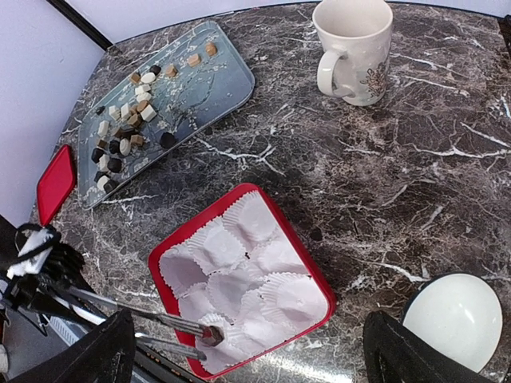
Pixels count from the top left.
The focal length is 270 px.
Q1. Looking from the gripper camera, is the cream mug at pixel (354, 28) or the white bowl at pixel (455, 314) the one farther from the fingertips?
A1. cream mug

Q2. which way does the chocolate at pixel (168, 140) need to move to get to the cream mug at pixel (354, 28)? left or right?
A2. right

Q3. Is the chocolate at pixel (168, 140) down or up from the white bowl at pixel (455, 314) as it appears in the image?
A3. up

